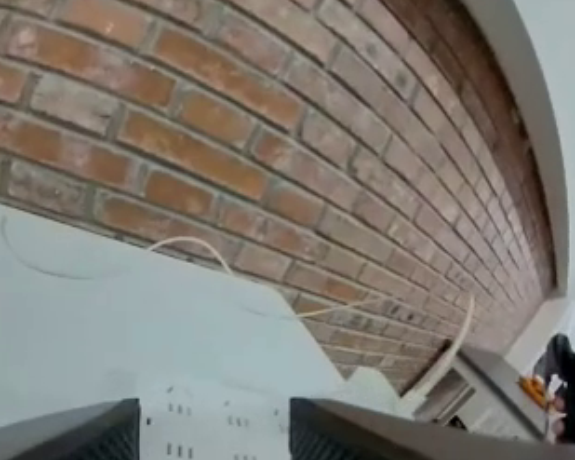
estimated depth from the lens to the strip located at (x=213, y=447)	13.5 cm
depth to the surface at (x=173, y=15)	30.1 cm
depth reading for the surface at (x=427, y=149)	60.0 cm
